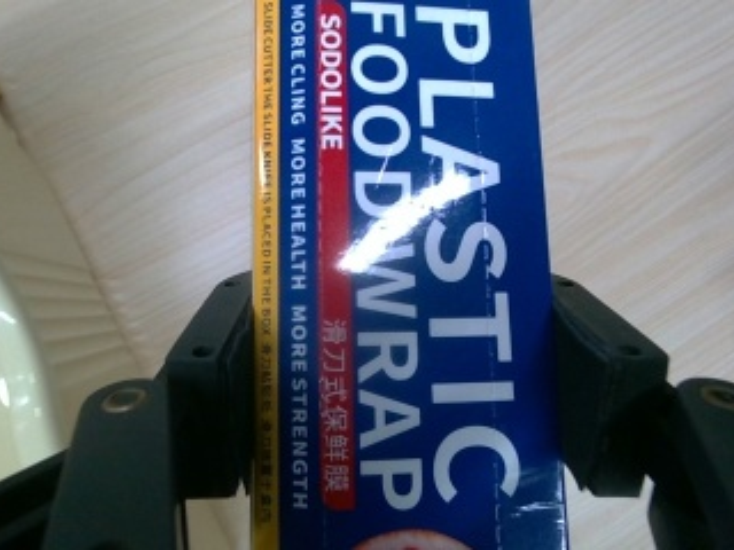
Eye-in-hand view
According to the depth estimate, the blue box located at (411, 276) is 8.6cm from the camera.
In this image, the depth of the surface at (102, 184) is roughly 27.0cm.
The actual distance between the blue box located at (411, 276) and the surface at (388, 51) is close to 4.2cm.
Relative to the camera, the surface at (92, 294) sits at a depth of 24.7cm.
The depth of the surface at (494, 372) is 8.5cm.
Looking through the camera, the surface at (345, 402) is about 8.1cm away.
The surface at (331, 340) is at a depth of 8.3cm.
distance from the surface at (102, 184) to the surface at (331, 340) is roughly 24.3cm
